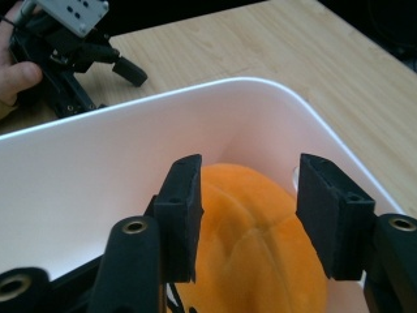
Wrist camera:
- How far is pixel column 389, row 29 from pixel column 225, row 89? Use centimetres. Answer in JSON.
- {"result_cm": 158.6}
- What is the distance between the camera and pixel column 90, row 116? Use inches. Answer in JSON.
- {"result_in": 5.9}
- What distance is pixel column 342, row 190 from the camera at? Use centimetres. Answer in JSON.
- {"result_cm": 7.3}
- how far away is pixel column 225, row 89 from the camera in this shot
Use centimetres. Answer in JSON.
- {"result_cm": 16.5}
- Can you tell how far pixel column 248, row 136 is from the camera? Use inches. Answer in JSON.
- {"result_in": 7.7}
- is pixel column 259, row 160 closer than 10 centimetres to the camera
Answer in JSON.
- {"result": false}
